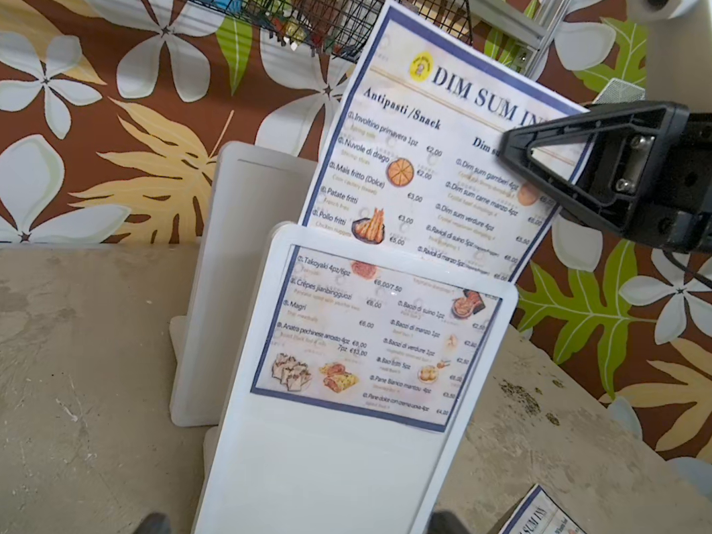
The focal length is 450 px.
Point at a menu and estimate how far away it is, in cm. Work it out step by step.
Pixel: (377, 335)
Edges: (358, 413), (395, 270)
Size in pixels = sqrt((395 - 358)**2 + (413 - 270)**2) = 148 px
Real size ~ 8.9 cm
Depth = focal length * real size / size in pixels = 450 * 8.9 / 148 = 27.1 cm
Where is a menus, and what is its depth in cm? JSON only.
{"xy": [413, 187], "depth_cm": 25.2}
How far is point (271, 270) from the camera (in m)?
0.242
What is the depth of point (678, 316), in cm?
64.2
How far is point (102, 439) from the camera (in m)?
0.342
